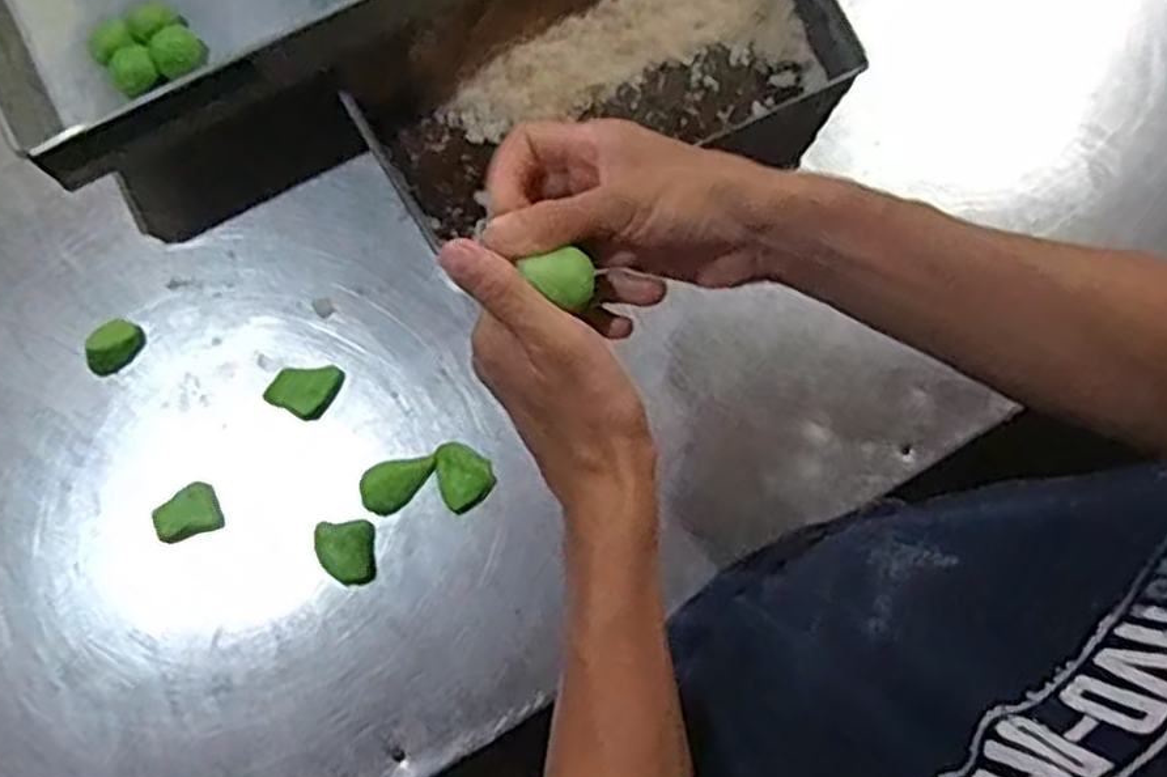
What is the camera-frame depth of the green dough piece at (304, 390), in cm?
68.6
